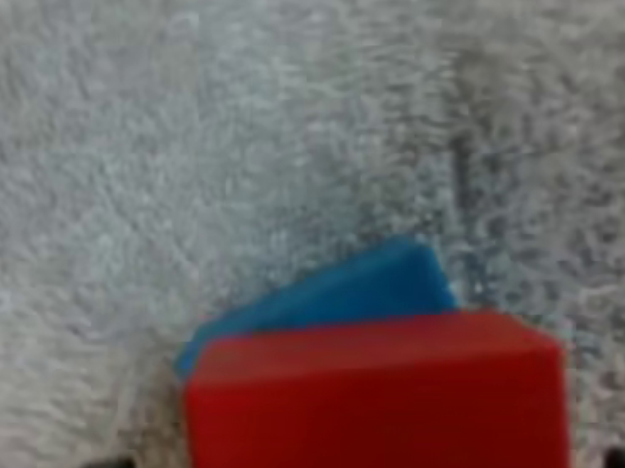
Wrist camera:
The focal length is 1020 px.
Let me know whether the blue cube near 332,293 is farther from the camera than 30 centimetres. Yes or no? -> no
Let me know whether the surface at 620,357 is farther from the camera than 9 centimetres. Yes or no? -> yes
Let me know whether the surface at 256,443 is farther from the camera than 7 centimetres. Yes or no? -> yes
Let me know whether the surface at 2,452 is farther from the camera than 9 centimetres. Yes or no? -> yes
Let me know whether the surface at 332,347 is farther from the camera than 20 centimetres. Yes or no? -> no
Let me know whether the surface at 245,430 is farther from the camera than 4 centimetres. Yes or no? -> yes
